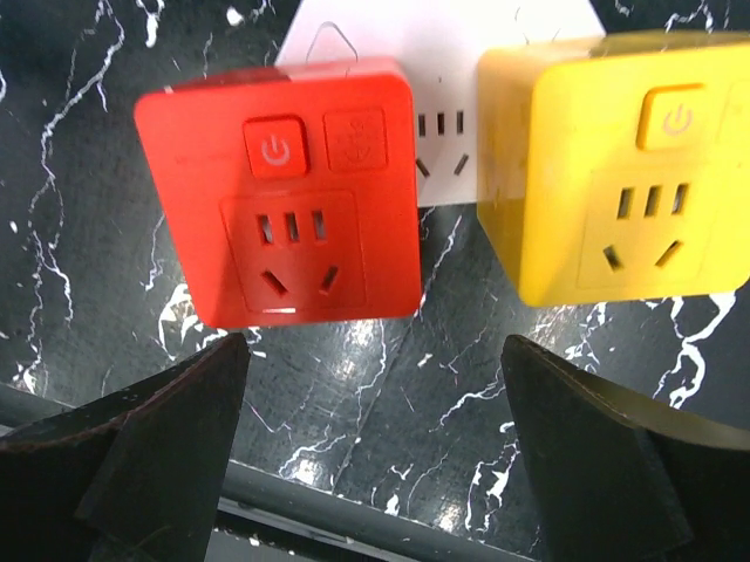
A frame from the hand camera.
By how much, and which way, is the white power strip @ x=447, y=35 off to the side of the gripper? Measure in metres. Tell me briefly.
Should be 0.023 m right.
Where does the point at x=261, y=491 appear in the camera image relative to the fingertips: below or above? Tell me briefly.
The point at x=261, y=491 appears below the fingertips in the camera image.
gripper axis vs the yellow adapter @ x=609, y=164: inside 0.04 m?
Nope.
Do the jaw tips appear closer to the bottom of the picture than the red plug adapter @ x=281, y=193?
Yep.
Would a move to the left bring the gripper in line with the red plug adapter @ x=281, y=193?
Yep.
